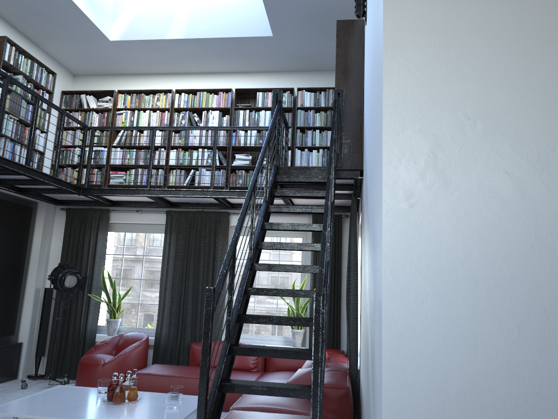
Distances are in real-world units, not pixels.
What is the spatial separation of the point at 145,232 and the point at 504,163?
5941 millimetres

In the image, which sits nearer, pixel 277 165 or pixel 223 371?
pixel 223 371

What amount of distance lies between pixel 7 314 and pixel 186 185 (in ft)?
9.54

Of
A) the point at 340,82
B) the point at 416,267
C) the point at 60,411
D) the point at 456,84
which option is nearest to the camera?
the point at 416,267

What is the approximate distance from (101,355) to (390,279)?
16.6 feet

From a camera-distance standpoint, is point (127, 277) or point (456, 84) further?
point (127, 277)

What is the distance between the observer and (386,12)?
2.20 metres

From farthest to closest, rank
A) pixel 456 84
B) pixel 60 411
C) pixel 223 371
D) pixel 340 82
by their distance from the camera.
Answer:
pixel 340 82 > pixel 60 411 > pixel 223 371 > pixel 456 84

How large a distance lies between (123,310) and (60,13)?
3.98m

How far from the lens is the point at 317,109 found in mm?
6830

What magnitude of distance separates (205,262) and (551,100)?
5.33m

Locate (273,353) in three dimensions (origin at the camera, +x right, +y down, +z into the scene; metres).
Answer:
(-0.03, 0.97, 2.87)

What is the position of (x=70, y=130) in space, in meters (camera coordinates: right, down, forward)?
(-3.12, -0.89, 7.21)

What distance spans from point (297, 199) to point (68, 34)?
3.74 meters

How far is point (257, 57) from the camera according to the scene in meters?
6.79

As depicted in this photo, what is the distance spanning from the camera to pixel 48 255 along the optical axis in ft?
23.3

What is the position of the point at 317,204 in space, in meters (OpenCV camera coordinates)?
(0.53, 0.19, 6.58)

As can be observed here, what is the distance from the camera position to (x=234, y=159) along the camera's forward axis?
697 cm

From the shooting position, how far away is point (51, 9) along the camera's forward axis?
229 inches

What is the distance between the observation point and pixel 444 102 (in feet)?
6.82

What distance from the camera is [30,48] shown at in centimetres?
663

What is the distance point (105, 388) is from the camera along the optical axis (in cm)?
489
